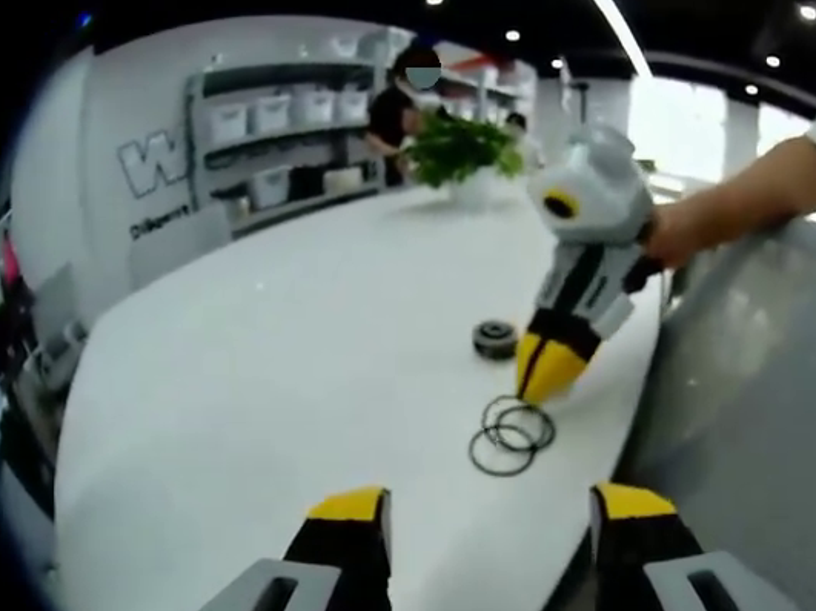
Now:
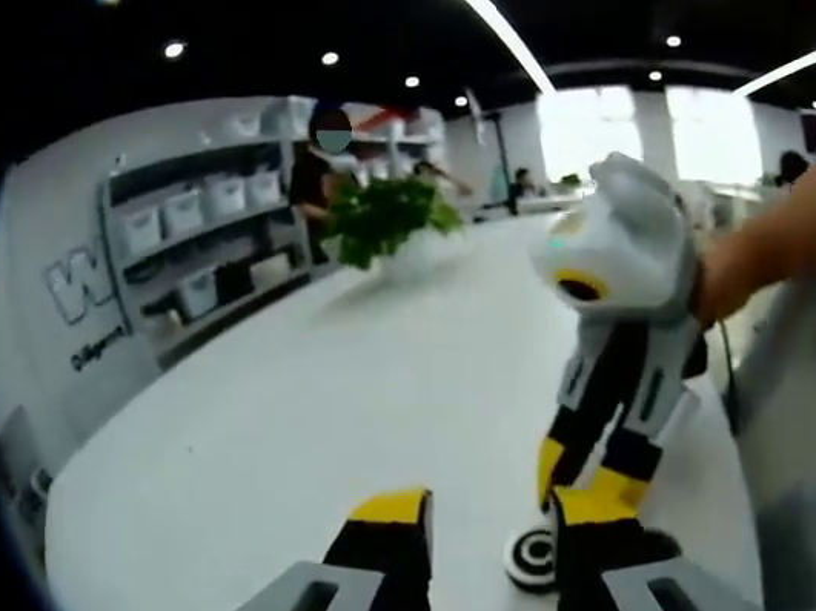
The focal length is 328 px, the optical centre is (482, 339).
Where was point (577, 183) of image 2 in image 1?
[652, 169]
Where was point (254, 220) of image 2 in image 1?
[335, 133]
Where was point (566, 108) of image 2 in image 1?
[659, 96]
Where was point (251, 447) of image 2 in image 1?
[323, 280]
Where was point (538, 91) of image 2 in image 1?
[635, 72]
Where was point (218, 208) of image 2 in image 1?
[305, 115]
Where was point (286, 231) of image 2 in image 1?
[362, 149]
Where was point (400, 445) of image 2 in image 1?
[433, 287]
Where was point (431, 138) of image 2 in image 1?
[521, 92]
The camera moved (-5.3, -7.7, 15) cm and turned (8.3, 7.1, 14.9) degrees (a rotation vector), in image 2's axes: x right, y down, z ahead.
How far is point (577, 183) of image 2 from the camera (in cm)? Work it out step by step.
In image 1: (652, 169)
Lens distortion: too large to triangulate
Depth by eye ≈ 374.4 cm
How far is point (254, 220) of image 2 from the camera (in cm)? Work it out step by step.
In image 1: (335, 133)
Lens distortion: too large to triangulate
Depth by eye ≈ 208.8 cm
